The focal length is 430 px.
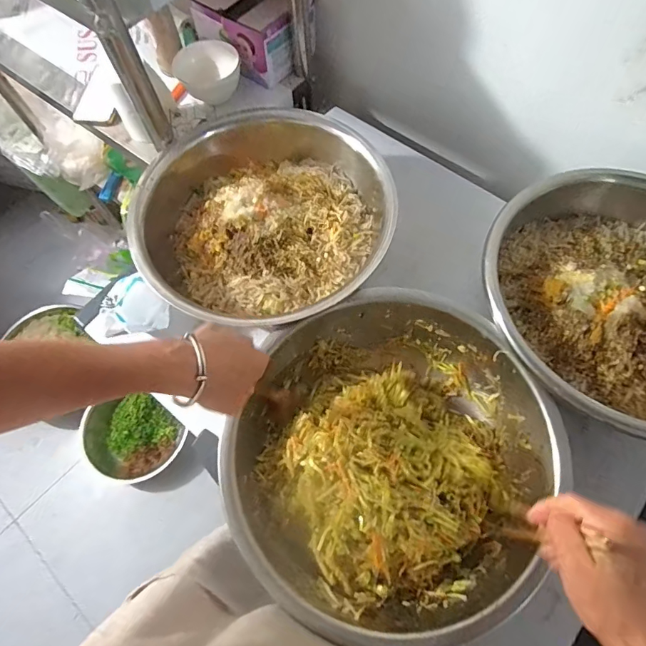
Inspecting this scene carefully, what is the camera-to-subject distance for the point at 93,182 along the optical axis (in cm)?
130.2

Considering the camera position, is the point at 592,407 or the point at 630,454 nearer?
the point at 592,407

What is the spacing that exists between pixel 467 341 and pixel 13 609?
5.453ft

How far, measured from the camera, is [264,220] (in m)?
0.65

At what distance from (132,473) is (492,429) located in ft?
4.12

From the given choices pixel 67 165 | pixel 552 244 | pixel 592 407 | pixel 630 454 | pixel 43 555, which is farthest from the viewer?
pixel 43 555

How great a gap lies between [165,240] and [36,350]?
436mm

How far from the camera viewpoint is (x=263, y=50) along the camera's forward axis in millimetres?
807

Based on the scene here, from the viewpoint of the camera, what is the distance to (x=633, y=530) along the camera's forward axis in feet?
1.05

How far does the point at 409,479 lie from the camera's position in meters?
0.49

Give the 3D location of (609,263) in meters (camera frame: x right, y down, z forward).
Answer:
(0.414, -0.086, 0.607)

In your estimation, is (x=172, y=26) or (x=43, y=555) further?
(x=43, y=555)

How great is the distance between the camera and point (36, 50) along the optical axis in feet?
3.12

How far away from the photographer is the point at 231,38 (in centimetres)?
81.5

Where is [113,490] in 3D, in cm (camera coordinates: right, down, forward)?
(-72.6, 57.9, 150.2)

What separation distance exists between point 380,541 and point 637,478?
0.38 m

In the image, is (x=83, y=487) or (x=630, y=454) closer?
(x=630, y=454)

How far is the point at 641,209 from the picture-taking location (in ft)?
2.35

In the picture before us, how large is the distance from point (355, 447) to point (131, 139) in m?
0.73

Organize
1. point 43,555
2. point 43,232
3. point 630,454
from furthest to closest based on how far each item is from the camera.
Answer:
point 43,232
point 43,555
point 630,454

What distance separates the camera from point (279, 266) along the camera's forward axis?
64.4cm

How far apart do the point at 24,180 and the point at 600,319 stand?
2219mm

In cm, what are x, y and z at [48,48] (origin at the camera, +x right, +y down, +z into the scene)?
(-61.3, -61.3, 96.0)
